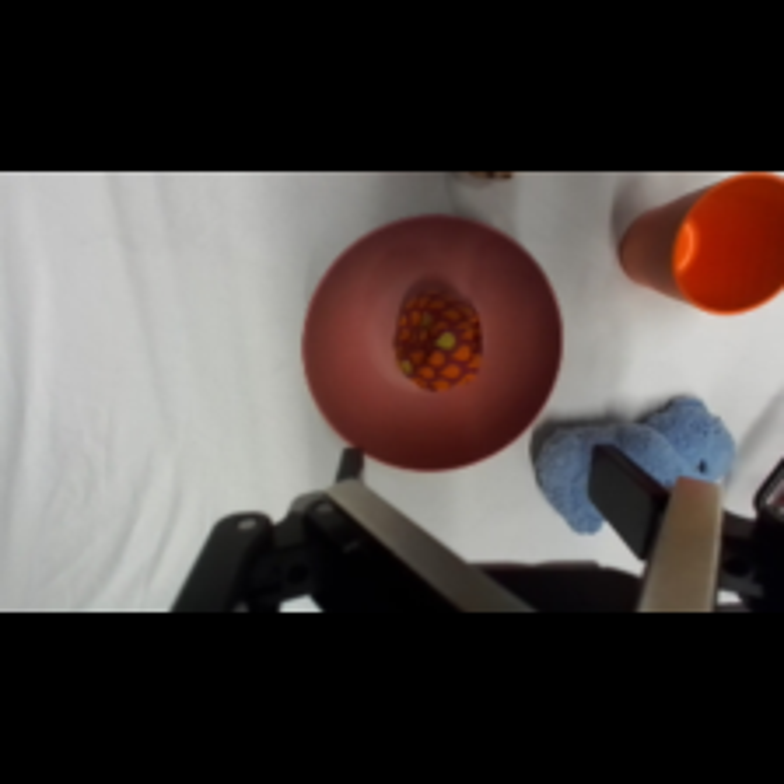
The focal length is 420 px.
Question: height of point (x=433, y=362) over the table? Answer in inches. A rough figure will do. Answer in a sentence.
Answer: Its height is 2 inches.

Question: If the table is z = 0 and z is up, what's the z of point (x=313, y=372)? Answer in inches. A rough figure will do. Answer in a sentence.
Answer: It's 2 inches up.

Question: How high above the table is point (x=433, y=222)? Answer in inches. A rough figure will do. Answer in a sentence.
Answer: It's 2 inches up.

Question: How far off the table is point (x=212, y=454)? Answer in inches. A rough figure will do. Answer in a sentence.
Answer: Its height is 0 inches.

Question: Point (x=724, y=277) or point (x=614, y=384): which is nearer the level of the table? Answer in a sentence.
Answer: Point (x=614, y=384) is lower.

